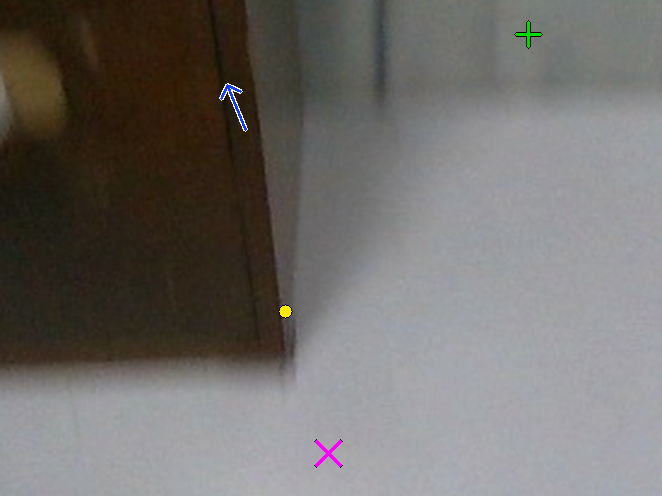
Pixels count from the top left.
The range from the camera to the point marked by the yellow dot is 18.3 inches.
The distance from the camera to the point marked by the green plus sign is 25.8 inches.
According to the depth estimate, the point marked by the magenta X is 17.3 inches from the camera.
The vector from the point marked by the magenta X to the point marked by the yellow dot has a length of 2.8 inches.
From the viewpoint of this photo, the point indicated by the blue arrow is 15.0 inches away.
